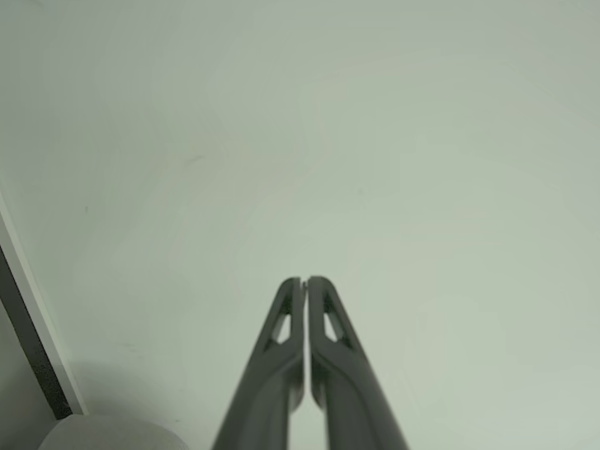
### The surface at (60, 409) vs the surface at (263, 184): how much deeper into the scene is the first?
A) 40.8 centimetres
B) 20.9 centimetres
B) 20.9 centimetres

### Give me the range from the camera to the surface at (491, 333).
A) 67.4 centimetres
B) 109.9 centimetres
A) 67.4 centimetres

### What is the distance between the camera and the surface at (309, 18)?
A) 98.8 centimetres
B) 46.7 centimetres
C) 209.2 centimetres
B) 46.7 centimetres

